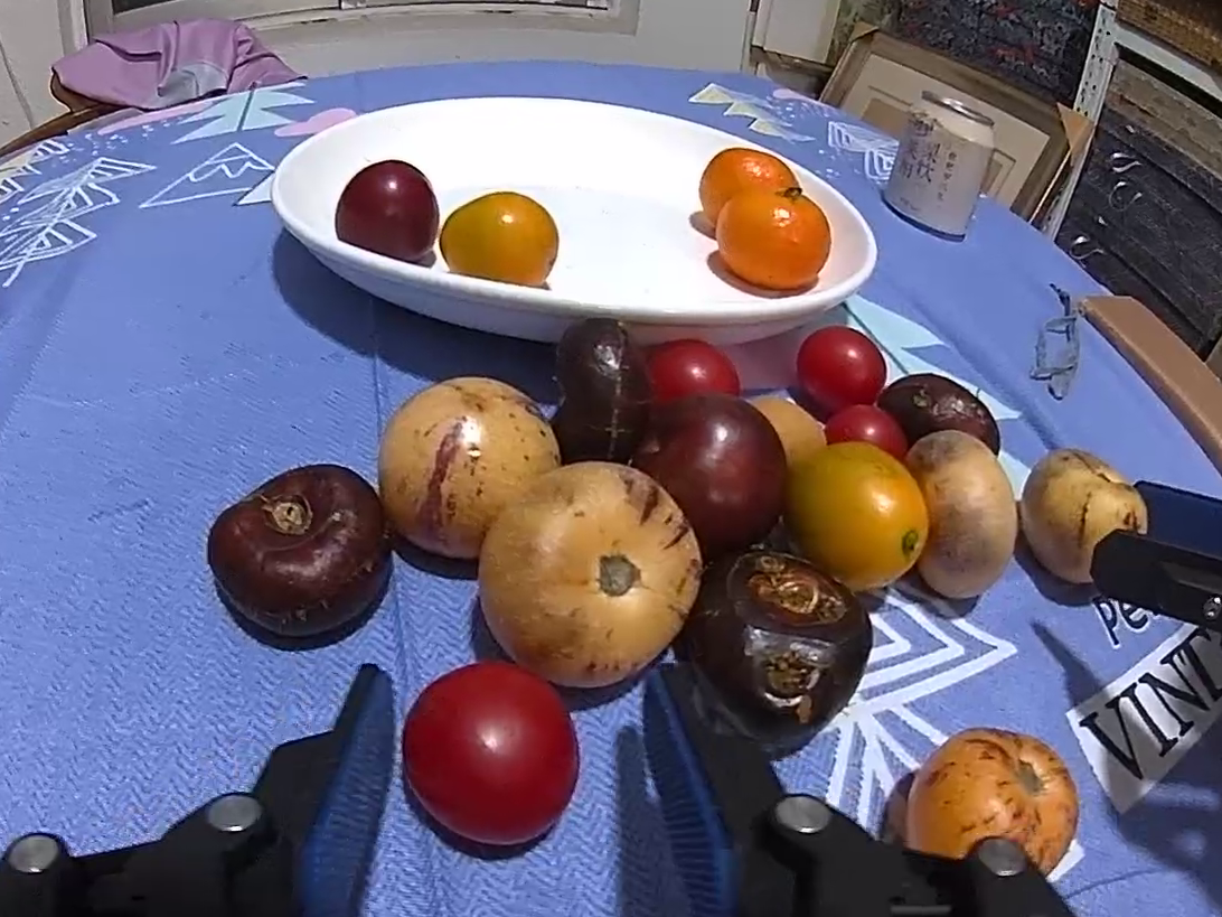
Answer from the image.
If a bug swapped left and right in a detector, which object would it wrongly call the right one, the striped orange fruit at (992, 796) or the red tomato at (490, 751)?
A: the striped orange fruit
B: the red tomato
B
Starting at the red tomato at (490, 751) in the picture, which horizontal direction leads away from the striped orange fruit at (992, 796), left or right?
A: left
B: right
A
